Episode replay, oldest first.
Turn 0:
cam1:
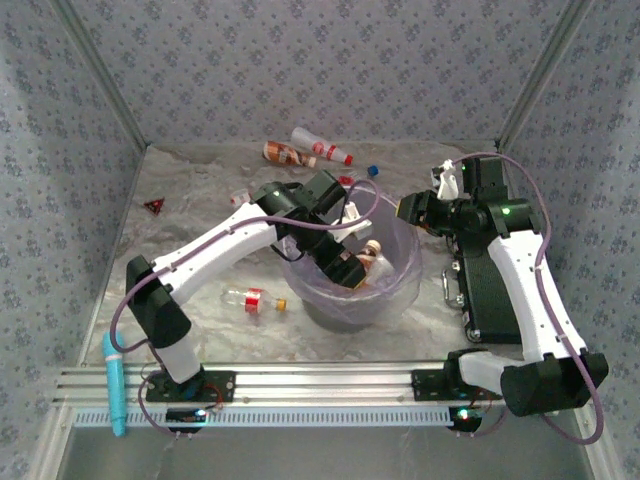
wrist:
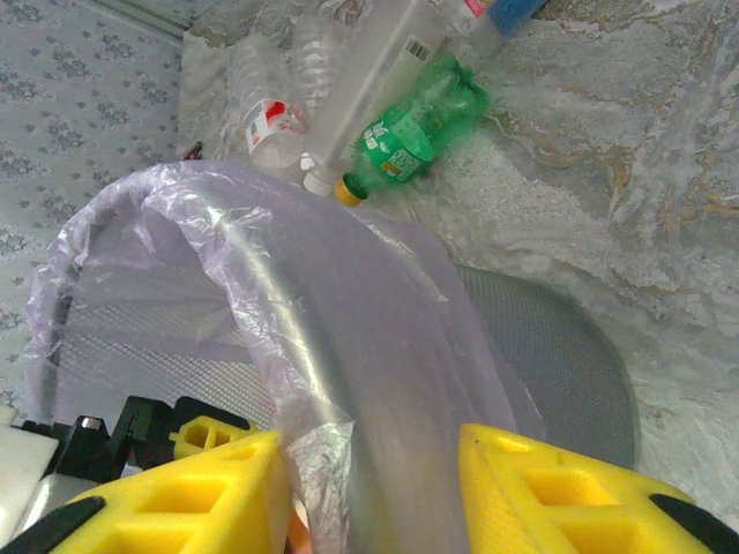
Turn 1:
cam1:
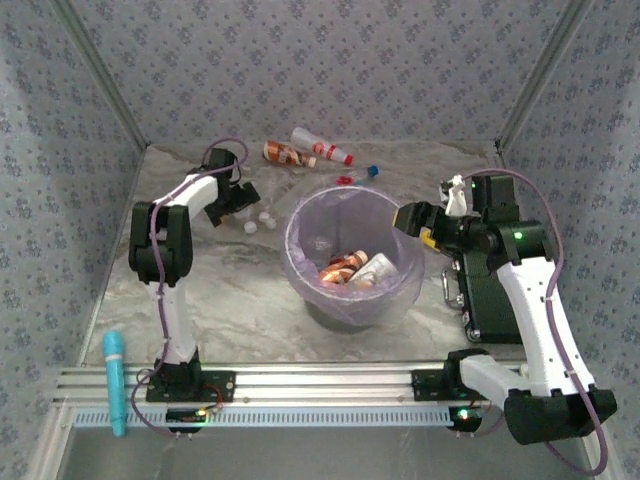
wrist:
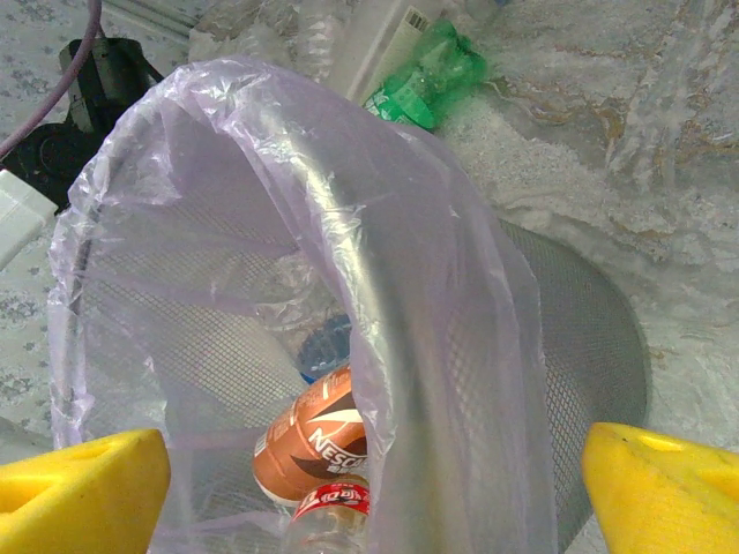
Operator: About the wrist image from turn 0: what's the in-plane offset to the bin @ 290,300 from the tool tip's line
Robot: 1.8 centimeters left, 2.7 centimeters up
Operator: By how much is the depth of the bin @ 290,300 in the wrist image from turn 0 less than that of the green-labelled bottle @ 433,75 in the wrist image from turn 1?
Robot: 27.5 centimeters
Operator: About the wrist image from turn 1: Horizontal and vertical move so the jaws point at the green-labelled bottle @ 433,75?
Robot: 5.2 centimeters right, 6.5 centimeters up
